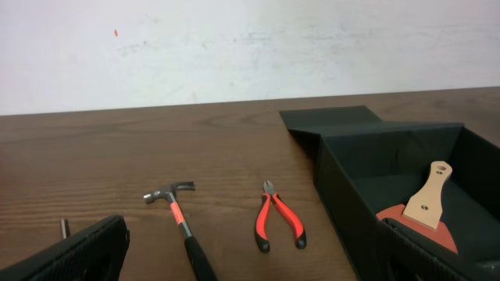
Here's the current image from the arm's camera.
Tapping the hammer at [166, 193] on its right edge sends it which way, toward the centre or away from the centre of the image?
(a) away from the centre (b) toward the centre
=> a
Cutting away the image from the top down, is the black handle at [201, 268] gone before the hammer at [166, 193]?
(a) no (b) yes
=> a
Suppose another picture is butted against this photo's right edge. Is the hammer at [166, 193] nearer that shared border than the opposite edge?
(a) yes (b) no
=> b
